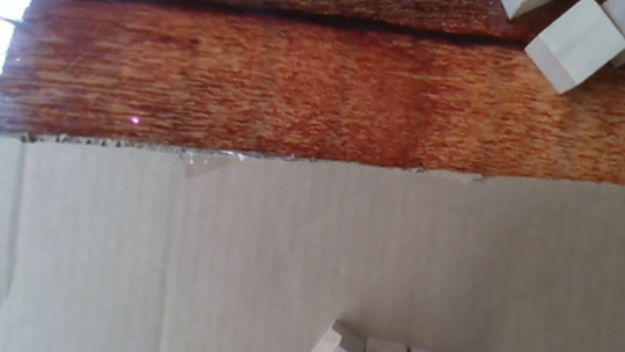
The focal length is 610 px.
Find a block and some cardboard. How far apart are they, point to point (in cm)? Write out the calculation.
Block: pixel (579, 44), depth ~ 28.6 cm
Cardboard: pixel (152, 279), depth ~ 31.3 cm
Gap in the image plane ~ 23.8 cm
Depth gap = 31.3 - 28.6 = 2.7 cm
Straight-line distance = sqrt(gap in the image plane**2 + depth gap**2) = sqrt(23.8**2 + 2.7**2) = 24.0 cm
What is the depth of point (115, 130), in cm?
32.0
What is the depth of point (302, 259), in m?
0.31
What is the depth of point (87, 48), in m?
0.32
